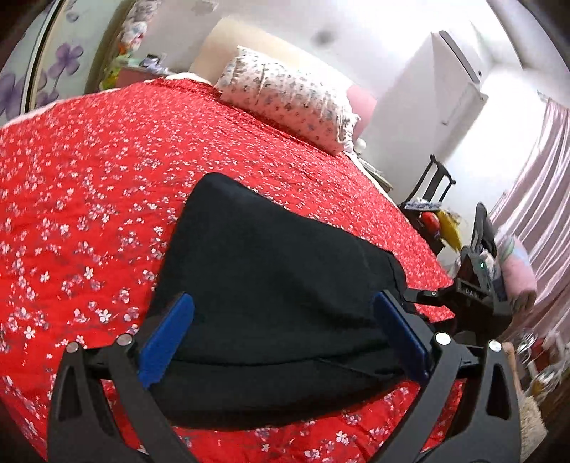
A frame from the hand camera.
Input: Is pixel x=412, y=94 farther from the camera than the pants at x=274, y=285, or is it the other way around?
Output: pixel x=412, y=94
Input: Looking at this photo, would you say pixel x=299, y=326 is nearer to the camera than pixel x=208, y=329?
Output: nope
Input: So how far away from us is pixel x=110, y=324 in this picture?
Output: ~10.7 cm
